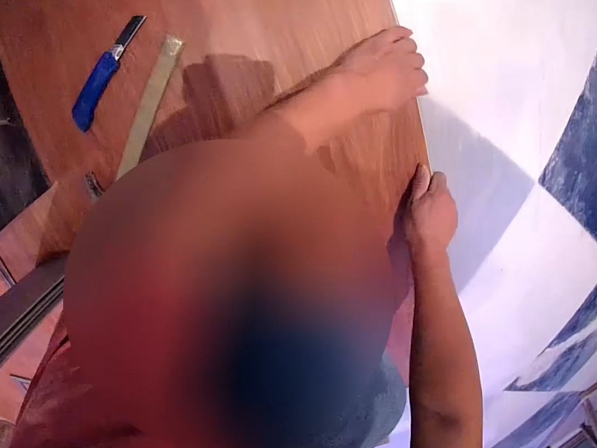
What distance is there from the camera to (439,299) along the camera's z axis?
425 mm

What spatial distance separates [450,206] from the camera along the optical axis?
1.595 feet

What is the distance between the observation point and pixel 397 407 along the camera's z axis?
225 millimetres

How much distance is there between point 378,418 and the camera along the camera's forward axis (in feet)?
0.692

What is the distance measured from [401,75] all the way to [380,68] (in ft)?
0.093

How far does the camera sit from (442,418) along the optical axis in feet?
1.070

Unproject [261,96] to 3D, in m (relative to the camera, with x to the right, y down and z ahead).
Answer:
(-0.052, -0.181, 0.464)

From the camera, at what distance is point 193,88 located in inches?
17.49

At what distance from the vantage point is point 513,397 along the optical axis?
109.7 centimetres

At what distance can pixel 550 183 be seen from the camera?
1.940ft

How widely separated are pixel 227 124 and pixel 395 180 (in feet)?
0.875

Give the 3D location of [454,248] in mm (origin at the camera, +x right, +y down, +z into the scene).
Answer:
(322, 53, 659)

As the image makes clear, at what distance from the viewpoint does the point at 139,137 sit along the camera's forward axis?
1.465 ft

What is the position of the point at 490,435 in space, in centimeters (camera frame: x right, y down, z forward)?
(91.4, 101.1, 121.0)
